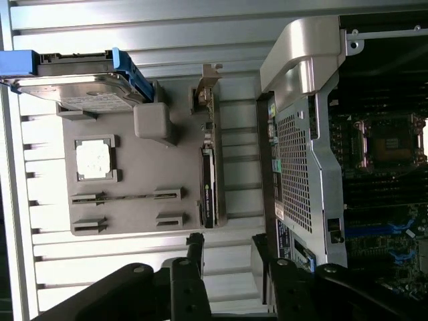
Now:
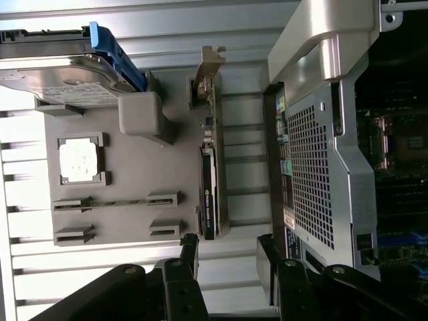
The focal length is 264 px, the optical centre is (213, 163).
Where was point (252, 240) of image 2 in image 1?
[247, 231]
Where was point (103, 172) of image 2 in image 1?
[115, 170]
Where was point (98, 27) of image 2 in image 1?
[119, 52]
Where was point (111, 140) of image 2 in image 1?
[122, 142]
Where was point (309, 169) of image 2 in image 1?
[294, 167]
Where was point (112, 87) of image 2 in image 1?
[125, 97]
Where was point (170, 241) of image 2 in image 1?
[175, 232]
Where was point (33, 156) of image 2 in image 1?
[52, 155]
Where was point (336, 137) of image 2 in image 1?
[312, 140]
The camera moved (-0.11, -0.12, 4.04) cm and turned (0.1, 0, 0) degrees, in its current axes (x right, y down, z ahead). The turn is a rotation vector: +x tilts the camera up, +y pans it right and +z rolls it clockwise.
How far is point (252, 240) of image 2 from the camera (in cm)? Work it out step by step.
Match in image 1: (247, 231)
Lens distortion: small
Corrected for the turn = (247, 231) rotated by (-0.1, 0, 0) degrees = (247, 231)
Disparity in y = 231 - 240 = -9 px, too small to triangulate
Depth ~ 33.1 cm
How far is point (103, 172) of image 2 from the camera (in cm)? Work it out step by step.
Match in image 1: (115, 170)
Lens distortion: small
Corrected for the turn = (115, 170) rotated by (-0.1, 0, 0) degrees = (115, 170)
Disparity in x = 115 - 103 = 12 px
Pixels from centre = 115 - 213 = -98 px
Depth = (focal length * move right - pixels from centre * move ahead) / disparity = (264 * (-0.11) - (-98) * 4.04) / 12 = (-29.04 - (-395.92)) / 12 = 366.88 / 12 = 30.6 cm
